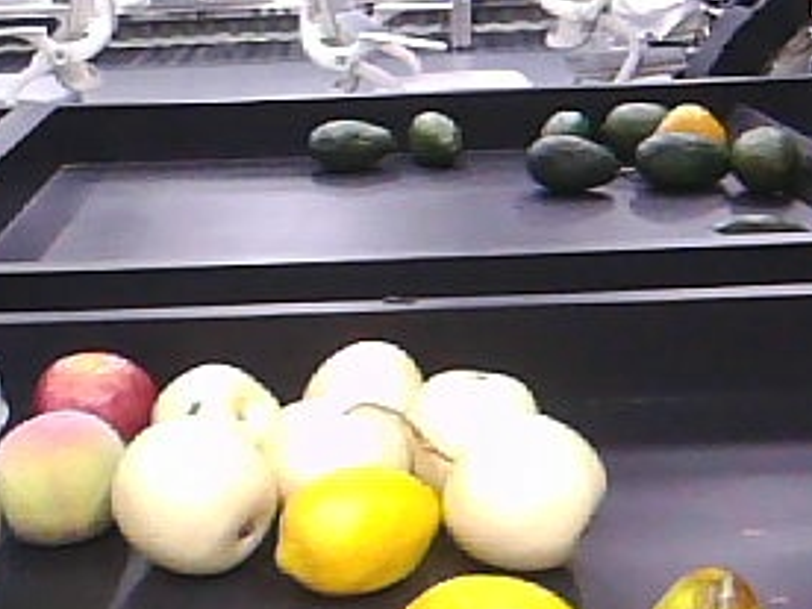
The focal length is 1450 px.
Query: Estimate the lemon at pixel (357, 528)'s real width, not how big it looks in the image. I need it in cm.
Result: 7.8 cm
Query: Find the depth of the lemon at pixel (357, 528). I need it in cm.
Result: 71.1 cm
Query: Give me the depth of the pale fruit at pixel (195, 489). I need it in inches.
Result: 28.8 in
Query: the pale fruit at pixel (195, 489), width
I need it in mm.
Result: 82 mm
